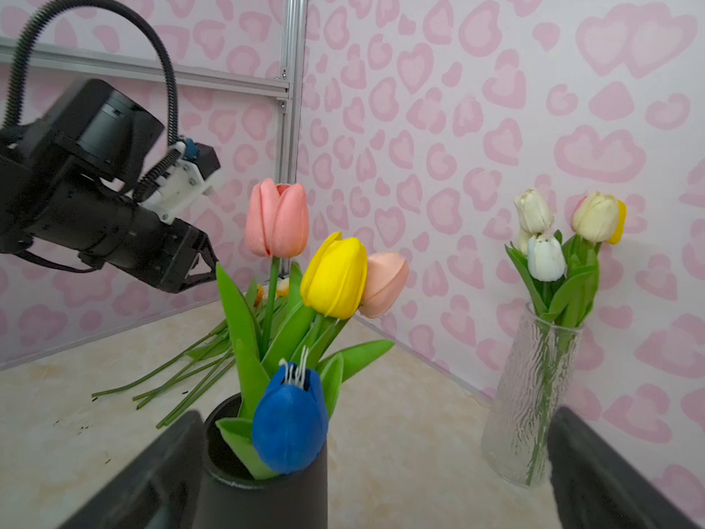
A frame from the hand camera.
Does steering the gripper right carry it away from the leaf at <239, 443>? Yes.
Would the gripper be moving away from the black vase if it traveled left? No.
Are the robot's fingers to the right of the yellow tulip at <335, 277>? Yes.
